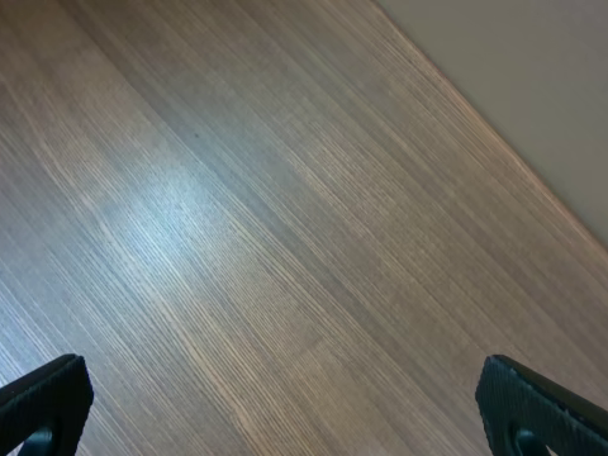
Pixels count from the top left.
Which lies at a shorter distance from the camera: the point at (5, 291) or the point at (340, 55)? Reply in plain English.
Closer: the point at (5, 291)
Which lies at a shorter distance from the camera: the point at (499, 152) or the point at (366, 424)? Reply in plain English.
Closer: the point at (366, 424)
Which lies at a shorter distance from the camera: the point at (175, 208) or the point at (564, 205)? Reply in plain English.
Closer: the point at (175, 208)
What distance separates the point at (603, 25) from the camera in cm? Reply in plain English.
It's 31.4 cm away.
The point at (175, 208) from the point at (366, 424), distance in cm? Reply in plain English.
Approximately 25.3 cm.
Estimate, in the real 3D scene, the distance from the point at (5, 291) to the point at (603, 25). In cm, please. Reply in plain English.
It's about 51.7 cm.
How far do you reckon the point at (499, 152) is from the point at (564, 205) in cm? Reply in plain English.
About 8.5 cm apart.
